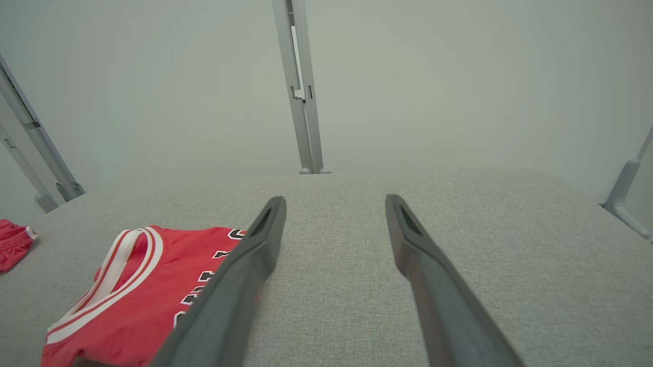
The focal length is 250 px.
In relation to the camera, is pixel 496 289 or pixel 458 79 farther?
pixel 458 79

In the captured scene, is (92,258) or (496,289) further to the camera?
(92,258)

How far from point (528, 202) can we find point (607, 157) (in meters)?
0.61

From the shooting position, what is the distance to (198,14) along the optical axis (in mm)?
661

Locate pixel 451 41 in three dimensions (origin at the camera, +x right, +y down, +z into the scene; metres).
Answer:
(0.308, -0.348, 0.612)

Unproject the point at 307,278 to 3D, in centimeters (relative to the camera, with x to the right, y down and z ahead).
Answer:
(-2.1, 10.8, 28.5)

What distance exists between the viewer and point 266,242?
0.272 ft

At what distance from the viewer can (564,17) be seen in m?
0.55

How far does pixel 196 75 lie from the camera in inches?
29.26

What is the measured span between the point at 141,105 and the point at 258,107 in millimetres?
404

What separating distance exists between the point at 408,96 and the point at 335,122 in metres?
0.21

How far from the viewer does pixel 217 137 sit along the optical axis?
0.84 meters

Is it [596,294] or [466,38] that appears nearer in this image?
[596,294]

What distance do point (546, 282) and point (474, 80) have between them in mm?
563

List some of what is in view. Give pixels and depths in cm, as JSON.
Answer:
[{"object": "garment", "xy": [138, 295], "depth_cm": 24.9}]

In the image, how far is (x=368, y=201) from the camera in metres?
0.41

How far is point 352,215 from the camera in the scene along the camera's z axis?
14.85 inches

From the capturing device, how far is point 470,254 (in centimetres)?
29.4
